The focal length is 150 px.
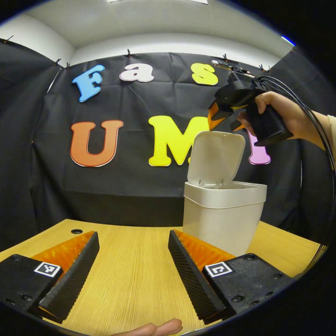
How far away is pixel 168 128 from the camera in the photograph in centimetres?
80.7

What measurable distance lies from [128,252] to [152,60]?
53.69 inches

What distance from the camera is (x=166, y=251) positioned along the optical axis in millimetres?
445

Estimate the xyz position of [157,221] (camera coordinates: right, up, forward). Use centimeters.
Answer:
(-4.7, -31.7, 74.3)

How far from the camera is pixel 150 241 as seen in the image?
514 millimetres

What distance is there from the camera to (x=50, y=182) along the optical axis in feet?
2.326

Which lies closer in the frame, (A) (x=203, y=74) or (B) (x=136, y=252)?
(B) (x=136, y=252)

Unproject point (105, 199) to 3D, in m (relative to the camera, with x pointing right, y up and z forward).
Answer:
(-0.329, -0.193, 0.730)

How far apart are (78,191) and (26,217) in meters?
0.454

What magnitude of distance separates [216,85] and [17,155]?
1.408m

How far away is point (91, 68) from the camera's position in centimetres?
84.0

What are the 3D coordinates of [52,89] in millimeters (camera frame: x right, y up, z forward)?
(-875, 745, 759)

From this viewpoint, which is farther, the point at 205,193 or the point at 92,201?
the point at 92,201

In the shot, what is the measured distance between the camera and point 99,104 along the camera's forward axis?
2.653 ft

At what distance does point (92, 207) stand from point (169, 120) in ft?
2.320

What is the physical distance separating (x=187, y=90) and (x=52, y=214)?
1.254 meters

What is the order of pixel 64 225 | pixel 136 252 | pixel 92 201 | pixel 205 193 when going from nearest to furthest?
pixel 205 193 → pixel 136 252 → pixel 64 225 → pixel 92 201

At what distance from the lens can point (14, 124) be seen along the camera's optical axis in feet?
1.683

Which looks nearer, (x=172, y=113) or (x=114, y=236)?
(x=114, y=236)

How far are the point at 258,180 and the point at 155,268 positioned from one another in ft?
2.613

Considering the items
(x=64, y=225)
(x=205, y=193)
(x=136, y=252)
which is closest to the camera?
(x=205, y=193)

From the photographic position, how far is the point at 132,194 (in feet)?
2.459

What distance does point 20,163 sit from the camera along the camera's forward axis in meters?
0.576
